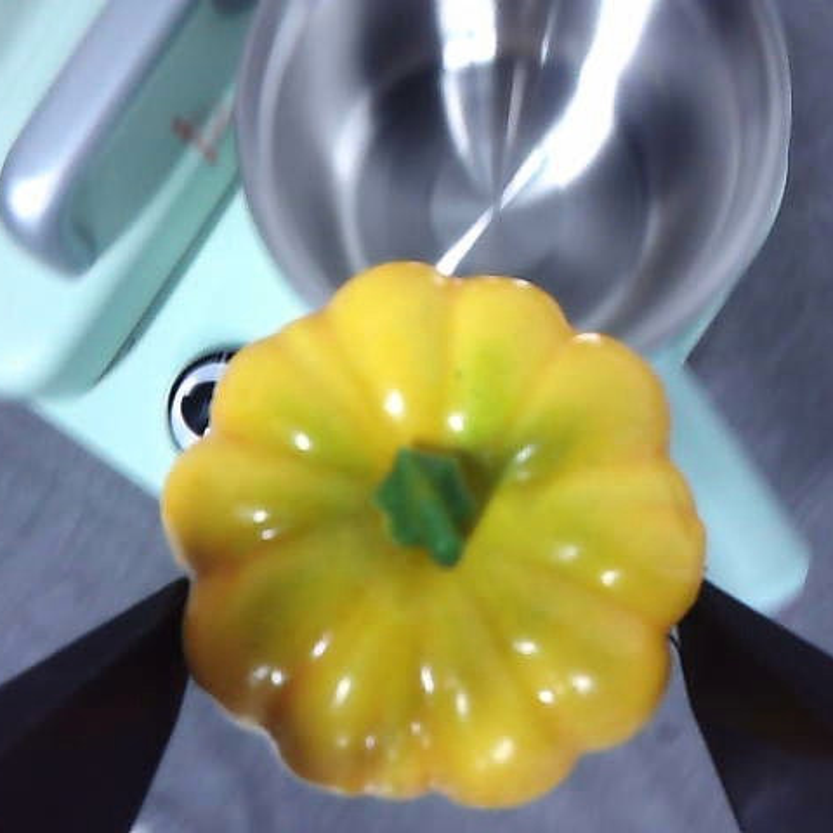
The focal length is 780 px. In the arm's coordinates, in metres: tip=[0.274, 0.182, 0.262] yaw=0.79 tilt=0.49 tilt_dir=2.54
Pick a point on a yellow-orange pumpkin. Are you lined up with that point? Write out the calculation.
Yellow-orange pumpkin: pixel (438, 538)
Spot straight below the gripper: (440, 601)
Error right in the picture ≈ 0.003 m
Error up in the picture ≈ 0.011 m
Picture right, in the arm's axes = (cos(yaw), sin(yaw)) = (cos(0.79), sin(0.79)) = (0.704, 0.710)
Picture up, in the arm's axes = (-sin(yaw), cos(yaw)) = (-0.710, 0.704)
Move = error right × picture right + error up × picture up = 0.003 × (0.704, 0.710) + 0.011 × (-0.710, 0.704) = (-0.006, 0.010) m
Target = tip + move = (0.274, 0.182) + (-0.006, 0.010) = (0.268, 0.192) m
Length of the move = √((-0.006)² + 0.010²) = 0.012 m
Lined up (within 0.02 m)? 0.012 < 0.02, so yes
